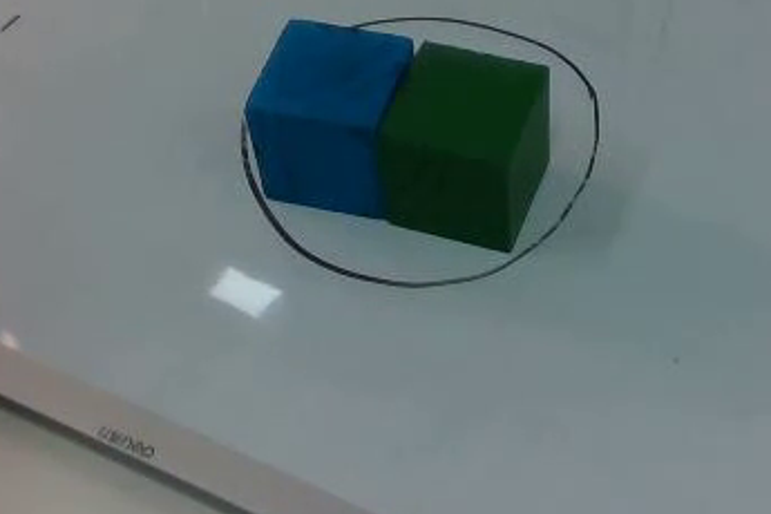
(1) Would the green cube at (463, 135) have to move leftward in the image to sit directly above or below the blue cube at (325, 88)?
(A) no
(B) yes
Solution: B
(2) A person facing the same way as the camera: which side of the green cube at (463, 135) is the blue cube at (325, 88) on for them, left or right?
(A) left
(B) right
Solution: A
